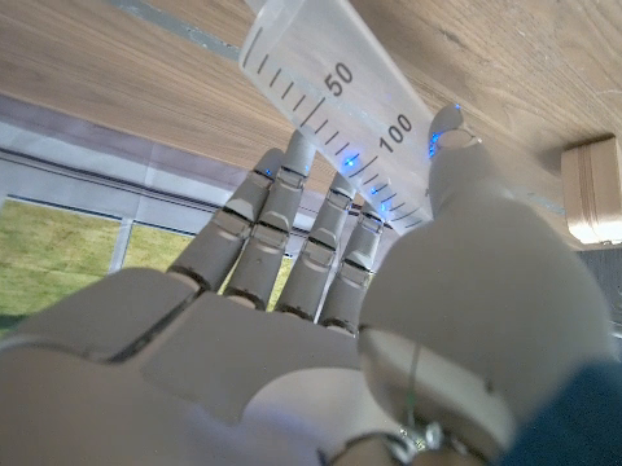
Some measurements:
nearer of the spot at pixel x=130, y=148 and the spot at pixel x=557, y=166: The spot at pixel x=557, y=166
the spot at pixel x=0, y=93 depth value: 41 centimeters
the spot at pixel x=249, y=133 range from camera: 41 centimeters
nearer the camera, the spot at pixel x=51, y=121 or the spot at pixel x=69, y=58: The spot at pixel x=69, y=58
